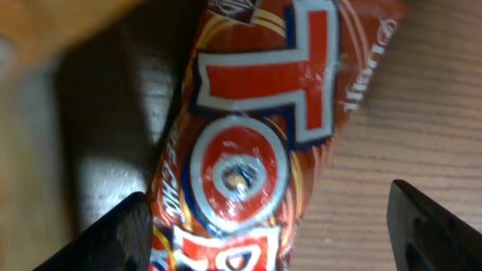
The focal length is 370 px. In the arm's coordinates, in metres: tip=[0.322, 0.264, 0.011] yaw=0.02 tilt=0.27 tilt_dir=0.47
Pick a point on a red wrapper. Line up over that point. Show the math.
Red wrapper: at (262, 120)
Spot straight below the gripper: (257, 221)
Gap right in the image ≈ 0.002 m
Gap up in the image ≈ 0.028 m
Image right, in the arm's axes = (cos(yaw), sin(yaw)) = (cos(0.02), sin(0.02)) = (1.000, 0.020)
Image up, in the arm's axes = (-sin(yaw), cos(yaw)) = (-0.020, 1.000)
Move = gap right * image right + gap up * image up = 0.002 * (1.000, 0.020) + 0.028 * (-0.020, 1.000) = (0.001, 0.028) m
New position = tip + move = (0.322, 0.264) + (0.001, 0.028) = (0.323, 0.292) m
Length of the move = sqrt(0.001^2 + 0.028^2) = 0.028 m
Already lined up (within 0.02 m)? 0.028 >= 0.02, so no
